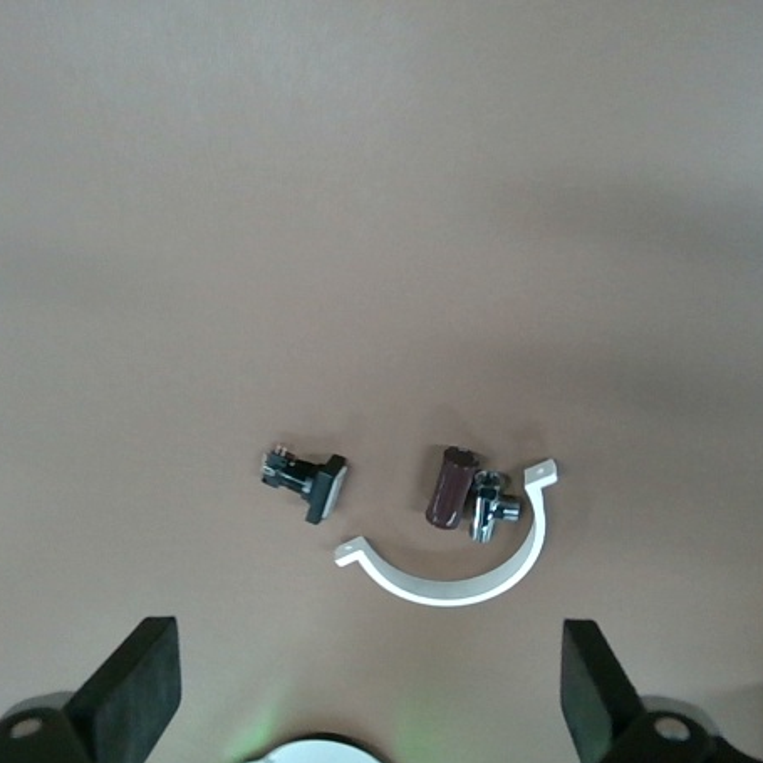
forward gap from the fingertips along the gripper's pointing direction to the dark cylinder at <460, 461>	341 millimetres
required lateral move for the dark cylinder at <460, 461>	right
